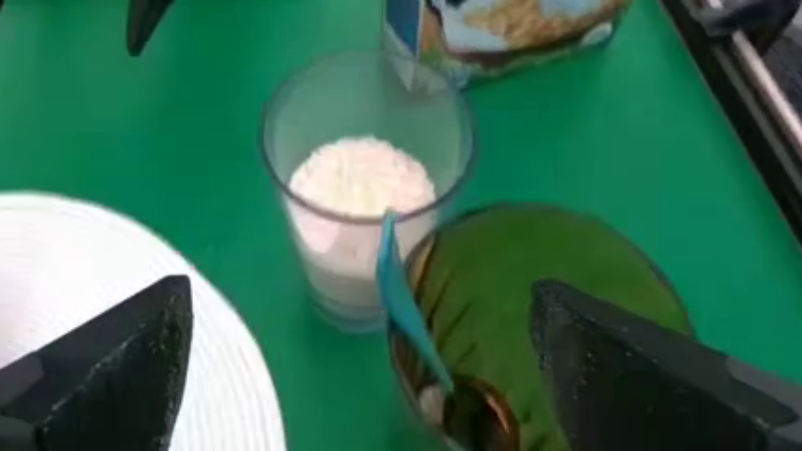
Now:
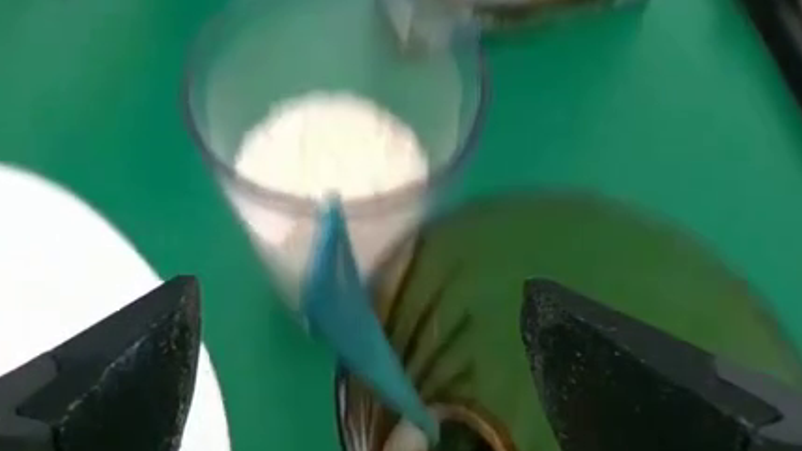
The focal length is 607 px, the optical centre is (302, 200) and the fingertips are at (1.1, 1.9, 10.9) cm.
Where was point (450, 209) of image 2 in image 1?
[456, 219]
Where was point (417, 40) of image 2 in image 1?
[419, 86]
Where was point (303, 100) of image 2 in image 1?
[337, 144]
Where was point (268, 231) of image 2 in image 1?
[316, 244]
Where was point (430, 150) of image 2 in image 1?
[436, 177]
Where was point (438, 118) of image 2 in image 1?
[440, 150]
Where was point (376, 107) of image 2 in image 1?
[393, 147]
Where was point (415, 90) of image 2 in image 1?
[420, 126]
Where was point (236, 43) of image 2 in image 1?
[291, 104]
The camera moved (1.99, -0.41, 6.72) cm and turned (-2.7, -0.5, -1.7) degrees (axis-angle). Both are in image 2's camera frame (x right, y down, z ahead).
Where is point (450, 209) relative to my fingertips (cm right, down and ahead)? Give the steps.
Same point in image 1: (456, 219)
Lens distortion: small
Corrected for the turn = (456, 219) rotated by (2.7, 0.5, 1.7) degrees = (461, 195)
Disparity in y = 195 - 209 = -14 px
Pixels from centre = 195 - 200 = -5 px
Depth = (focal length × move down - pixels from centre × move ahead) / disparity = (607 × (-0.41) - (-5) × 6.72) / (-14) = (-248.87 - (-33.6)) / (-14) = -215.27 / (-14) = 15.4 cm
Right of the camera = (x - centre x) × depth / focal length = (450 - 302) × 15.4 / 607 = 3.8 cm
Down from the camera = (y - centre y) × depth / focal length = (209 - 200) × 15.4 / 607 = 0.2 cm
Offset = (right, down, depth) - fingertips = (3.8, 0.2, 15.4) - (1.1, 1.9, 10.9) = (2.7, -1.7, 4.5) cm
Between the fingers? no
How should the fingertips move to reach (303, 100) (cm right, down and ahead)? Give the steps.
Same point in image 1: (337, 144)
Lens distortion: small
Corrected for the turn = (337, 144) rotated by (2.7, 0.5, 1.7) degrees = (345, 116)
Disparity in x = 345 - 303 = 42 px
Pixels from centre = 345 - 302 = 43 px
Depth = (focal length × move right - pixels from centre × move ahead) / disparity = (607 × 1.99 - 43 × 6.72) / 42 = (1207.93 - 288.96) / 42 = 918.97 / 42 = 21.9 cm
Right of the camera = (x - centre x) × depth / focal length = (303 - 302) × 21.9 / 607 = 0.0 cm
Down from the camera = (y - centre y) × depth / focal length = (100 - 200) × 21.9 / 607 = -3.6 cm
Offset = (right, down, depth) - fingertips = (0.0, -3.6, 21.9) - (1.1, 1.9, 10.9) = (-1.1, -5.5, 11.0) cm
Between the fingers? no
